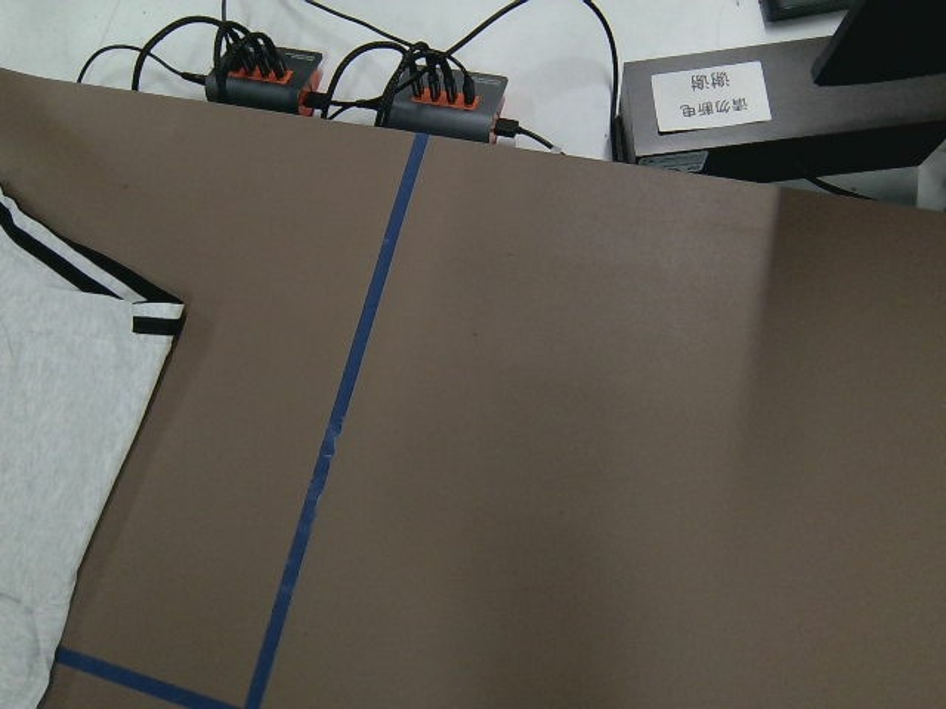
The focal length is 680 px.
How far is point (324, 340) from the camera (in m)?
0.47
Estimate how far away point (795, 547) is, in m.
0.40
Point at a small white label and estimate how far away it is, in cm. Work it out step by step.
Location: (714, 96)
Edge pixels: (654, 105), (766, 90)
Span in pixels = sqrt((766 - 654)**2 + (105 - 90)**2) = 113 px
Real span ~ 8.0 cm
Depth = focal length * real span / span in pixels = 680 * 8.0 / 113 = 48.1 cm
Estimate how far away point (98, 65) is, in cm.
67.4
